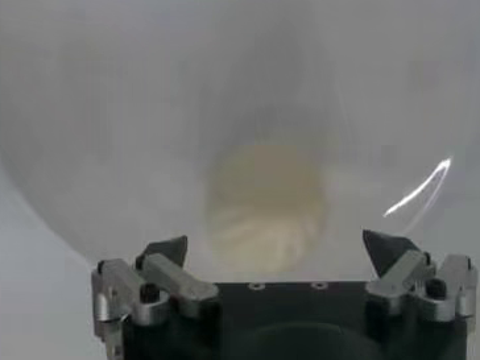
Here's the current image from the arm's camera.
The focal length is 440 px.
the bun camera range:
28.8 centimeters
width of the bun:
8.3 centimeters
